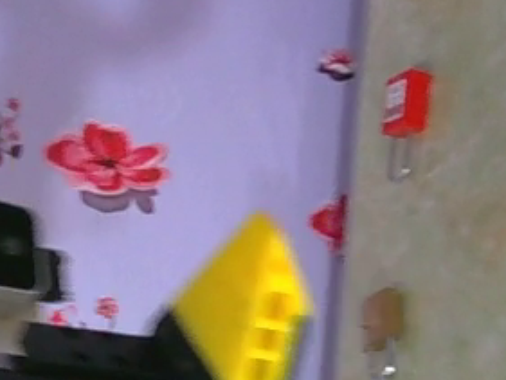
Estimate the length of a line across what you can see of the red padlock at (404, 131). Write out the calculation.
Physical span: about 8.8 cm
Edges: (399, 179), (411, 68)
Span in pixels = sqrt((411 - 399)^2 + (179 - 68)^2) = 112 px
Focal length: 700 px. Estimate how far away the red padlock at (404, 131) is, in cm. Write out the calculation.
Distance from the camera = focal length * physical span / span in pixels = 700 * 8.8 / 112 = 55.0 cm
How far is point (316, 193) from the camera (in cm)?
76.1
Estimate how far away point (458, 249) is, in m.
0.482
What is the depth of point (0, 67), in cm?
66.6
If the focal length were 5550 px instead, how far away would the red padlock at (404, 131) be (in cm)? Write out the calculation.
Distance from the camera = focal length * physical span / span in pixels = 5550 * 8.8 / 112 = 436.1 cm
